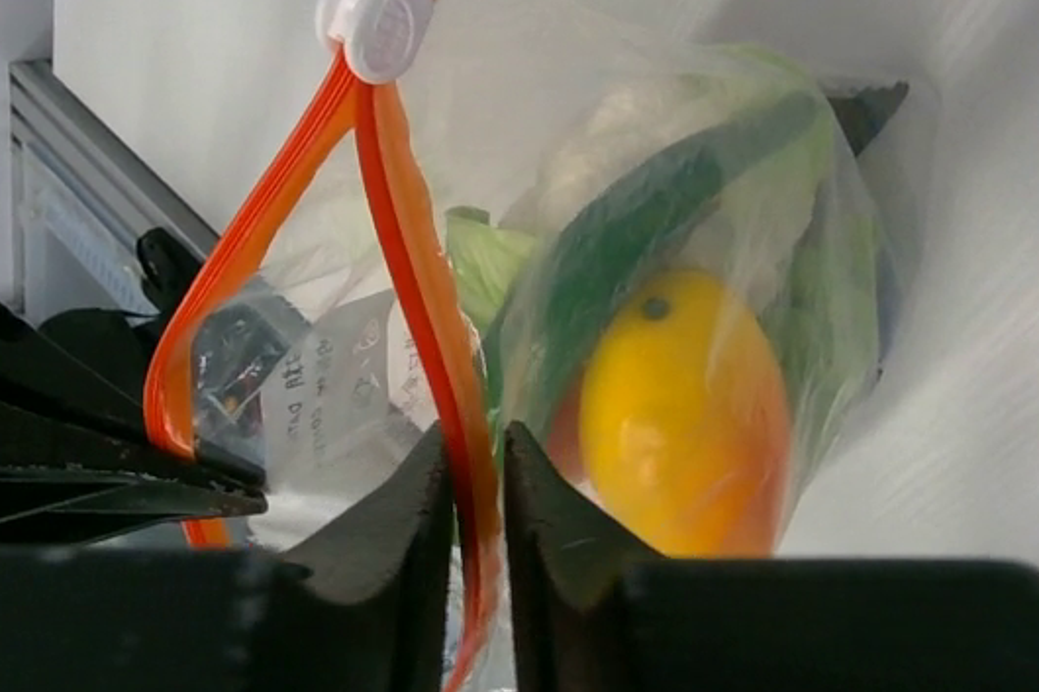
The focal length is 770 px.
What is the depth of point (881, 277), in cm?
28.4
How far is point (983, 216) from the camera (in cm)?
25.7
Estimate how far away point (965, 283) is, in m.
0.27
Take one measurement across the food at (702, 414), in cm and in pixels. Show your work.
True size ≈ 6.2 cm
Endpoints: (577, 414), (789, 414)
Size in pixels = 789 − 577 = 212 px
